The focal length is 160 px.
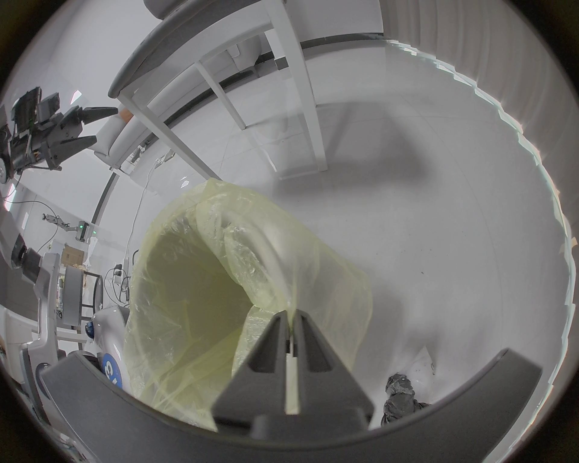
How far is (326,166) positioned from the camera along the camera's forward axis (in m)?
0.393

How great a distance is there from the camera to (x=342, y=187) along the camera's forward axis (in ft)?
1.230

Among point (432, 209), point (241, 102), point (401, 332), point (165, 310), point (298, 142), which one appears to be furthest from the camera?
point (241, 102)

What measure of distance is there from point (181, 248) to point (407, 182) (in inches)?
18.68

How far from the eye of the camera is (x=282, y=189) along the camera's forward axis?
434 mm

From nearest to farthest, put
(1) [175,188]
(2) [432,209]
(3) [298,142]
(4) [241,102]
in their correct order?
(2) [432,209] < (3) [298,142] < (1) [175,188] < (4) [241,102]

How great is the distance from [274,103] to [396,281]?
0.889 meters

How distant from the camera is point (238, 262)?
4.48 inches

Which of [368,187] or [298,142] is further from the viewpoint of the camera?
[298,142]

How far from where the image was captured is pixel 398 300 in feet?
0.831

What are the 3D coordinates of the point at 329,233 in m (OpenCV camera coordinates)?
(0.092, 0.004, 0.347)

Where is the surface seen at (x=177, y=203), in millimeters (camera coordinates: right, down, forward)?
(-134, -34, 161)

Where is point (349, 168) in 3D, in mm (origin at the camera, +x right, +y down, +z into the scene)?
(162, -169, 387)

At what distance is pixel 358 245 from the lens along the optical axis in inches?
12.50

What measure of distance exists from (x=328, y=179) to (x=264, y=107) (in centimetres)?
61.7

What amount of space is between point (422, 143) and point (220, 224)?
1.853ft

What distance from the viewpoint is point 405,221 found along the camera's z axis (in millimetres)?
297

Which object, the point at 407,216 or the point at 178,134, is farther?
the point at 178,134

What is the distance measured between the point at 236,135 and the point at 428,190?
0.766m

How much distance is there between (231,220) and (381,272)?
298 millimetres

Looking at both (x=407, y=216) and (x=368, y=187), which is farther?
(x=368, y=187)

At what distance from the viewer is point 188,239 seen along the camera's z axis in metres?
0.161

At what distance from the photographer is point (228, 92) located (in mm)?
1041
